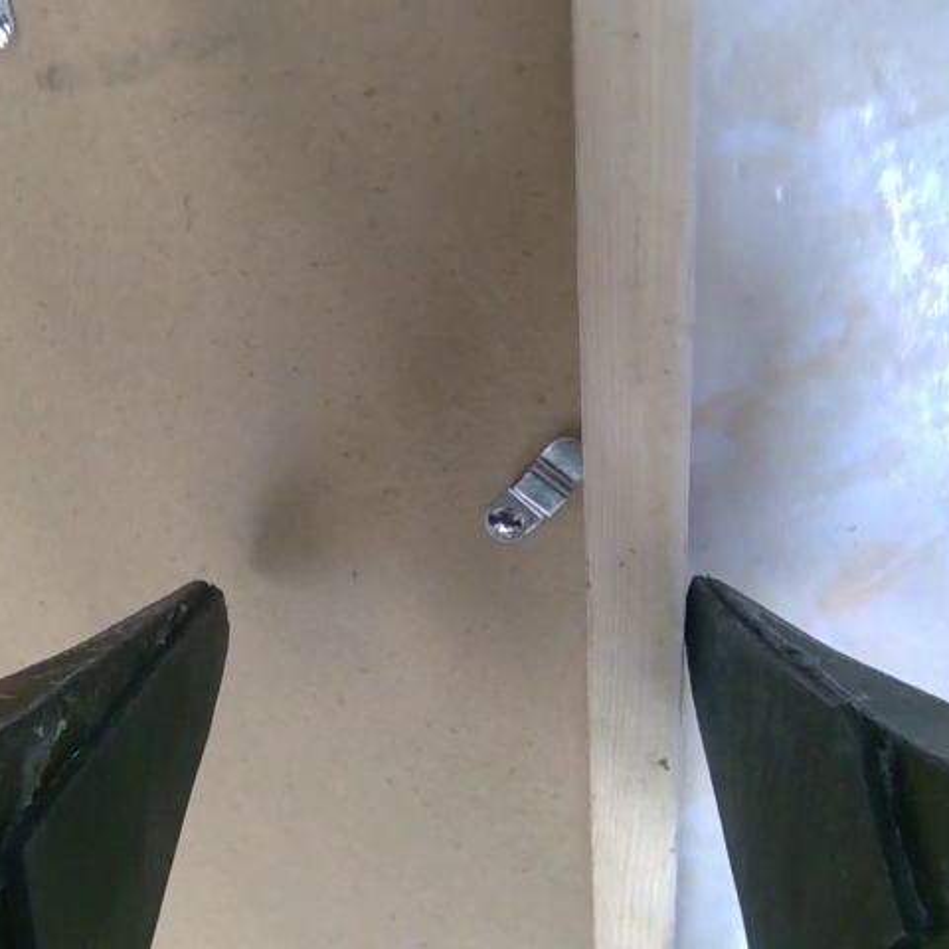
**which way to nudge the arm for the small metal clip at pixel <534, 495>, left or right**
right

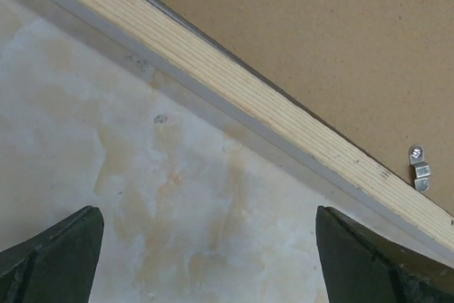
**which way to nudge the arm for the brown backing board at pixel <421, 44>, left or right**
right

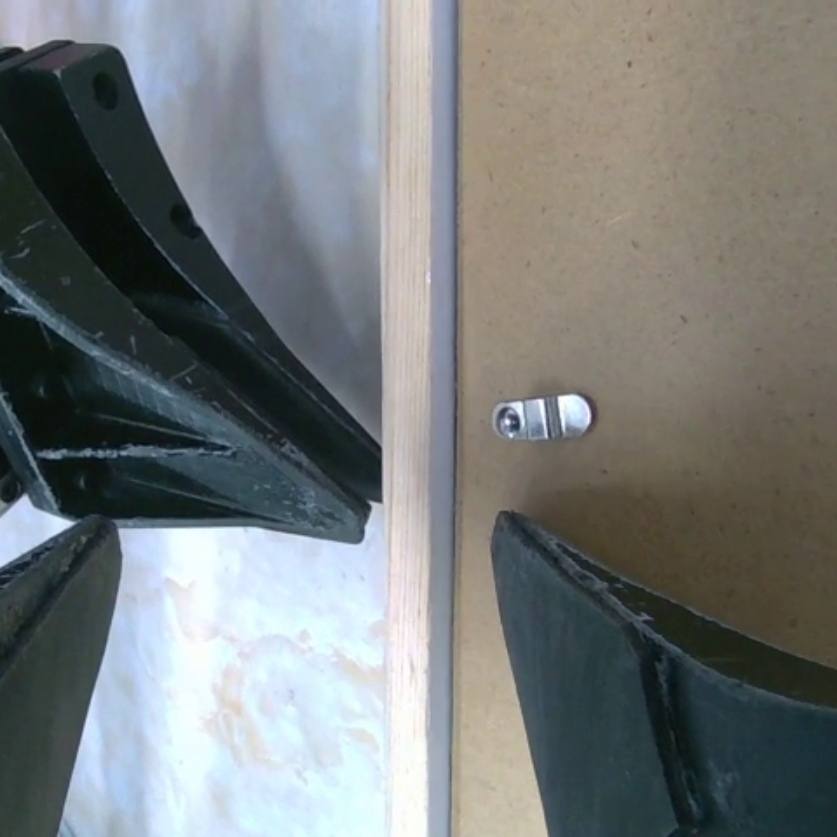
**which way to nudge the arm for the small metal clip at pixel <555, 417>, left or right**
right

